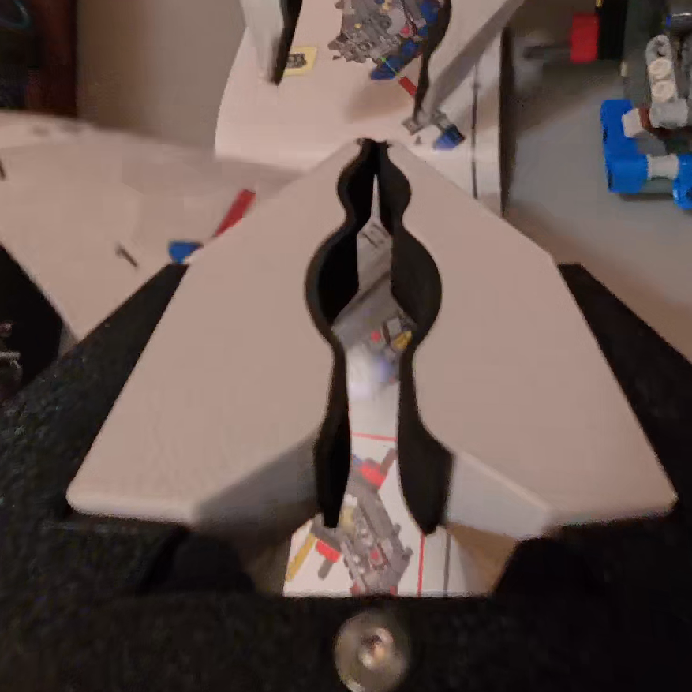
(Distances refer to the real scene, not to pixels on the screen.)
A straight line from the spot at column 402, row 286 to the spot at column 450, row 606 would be 6.2 cm long.
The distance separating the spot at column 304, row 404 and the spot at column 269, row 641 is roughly 2.7 cm.
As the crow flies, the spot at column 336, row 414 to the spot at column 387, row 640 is 2.5 cm.
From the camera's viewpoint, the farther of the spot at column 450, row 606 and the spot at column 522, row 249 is the spot at column 522, row 249.
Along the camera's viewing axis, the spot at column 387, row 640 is 5.8 cm out.
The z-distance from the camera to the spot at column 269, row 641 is 5.7 cm.
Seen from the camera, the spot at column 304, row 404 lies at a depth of 7.8 cm.
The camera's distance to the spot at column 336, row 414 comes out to 7.7 cm.
